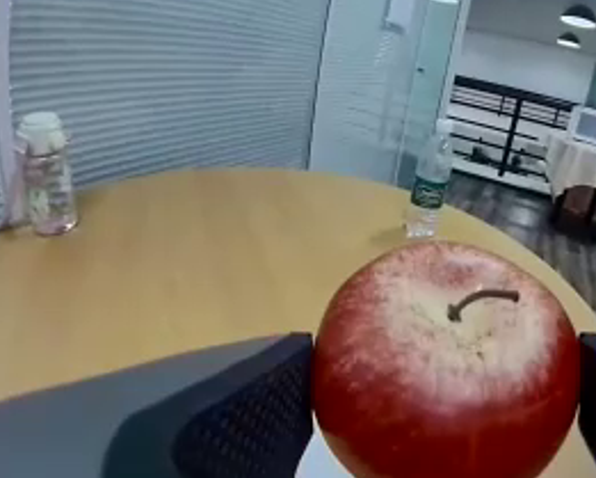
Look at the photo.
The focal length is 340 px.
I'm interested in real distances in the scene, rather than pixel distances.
Q1. Give me the direct distance from the spot at pixel x=213, y=92 to the spot at pixel x=391, y=222.
A1. about 0.680 m

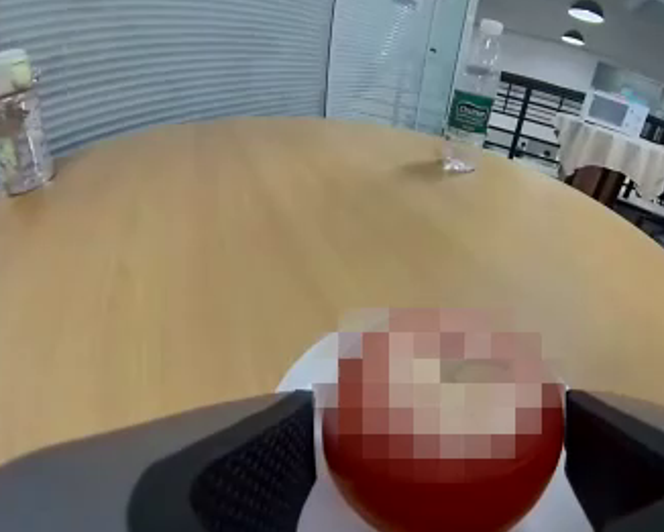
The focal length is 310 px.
Q2. Give me the direct distance from the spot at pixel x=357, y=109 to the spot at pixel x=220, y=17.
A2. about 0.841 m

